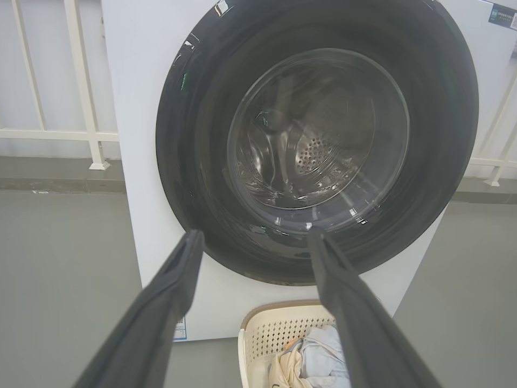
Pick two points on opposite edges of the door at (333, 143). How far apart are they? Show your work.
Physical size ~ 45.3 cm
Opposite edges: (155, 143), (473, 143)
Size in pixels = 473 - 155 = 318 px
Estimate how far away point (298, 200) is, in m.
0.49
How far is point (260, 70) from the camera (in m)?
0.35
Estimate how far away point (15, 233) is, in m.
0.84
